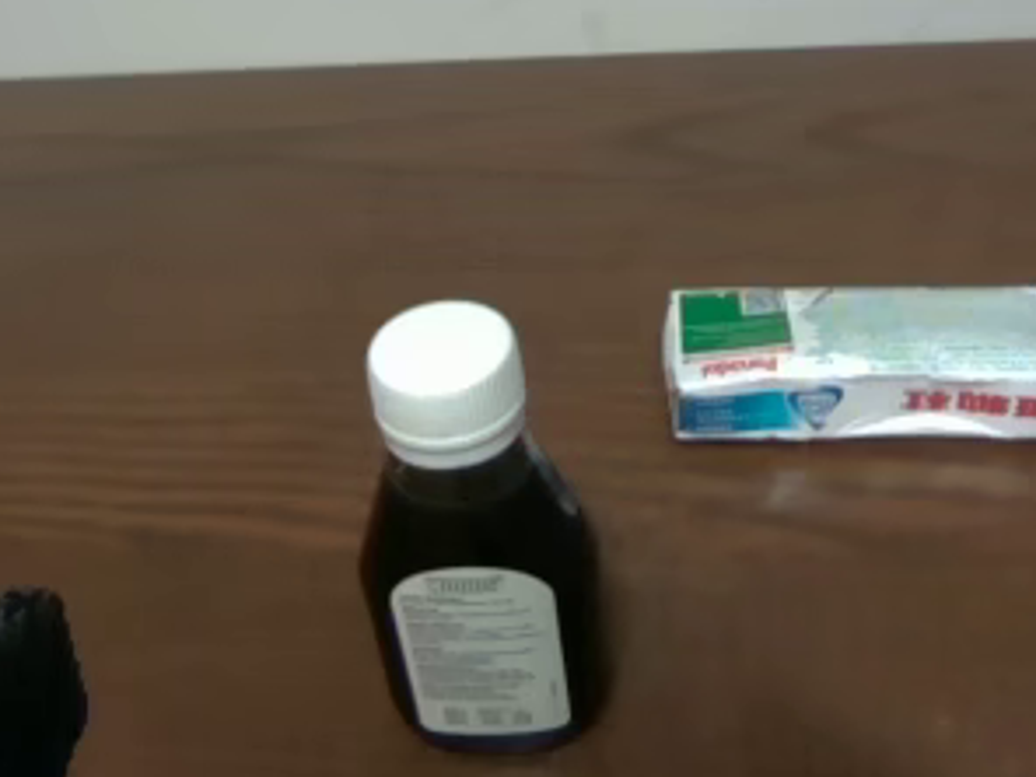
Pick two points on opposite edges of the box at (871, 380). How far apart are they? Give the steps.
Actual size ≈ 4.7 cm
Edges: (871, 288), (871, 435)
Size in pixels = 435 − 288 = 147 px
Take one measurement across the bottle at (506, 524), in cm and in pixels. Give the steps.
Actual size ≈ 4.5 cm
Edges: (369, 534), (582, 519)
Size in pixels = √((582 − 369)² + (534 − 519)²) = 214 px
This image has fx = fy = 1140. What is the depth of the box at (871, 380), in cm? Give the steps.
Distance from the camera = focal length × actual size ÷ size in pixels = 1140 × 4.7 ÷ 147 = 36.4 cm
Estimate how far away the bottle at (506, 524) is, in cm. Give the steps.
Distance from the camera = focal length × actual size ÷ size in pixels = 1140 × 4.5 ÷ 214 = 24.0 cm
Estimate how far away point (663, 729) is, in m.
0.271
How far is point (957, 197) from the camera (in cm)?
46.2
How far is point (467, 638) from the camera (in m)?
0.246
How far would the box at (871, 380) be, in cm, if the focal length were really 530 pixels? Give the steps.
Distance from the camera = focal length × actual size ÷ size in pixels = 530 × 4.7 ÷ 147 = 16.9 cm
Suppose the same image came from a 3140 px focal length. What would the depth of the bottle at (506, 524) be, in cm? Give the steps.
Distance from the camera = focal length × actual size ÷ size in pixels = 3140 × 4.5 ÷ 214 = 66.0 cm
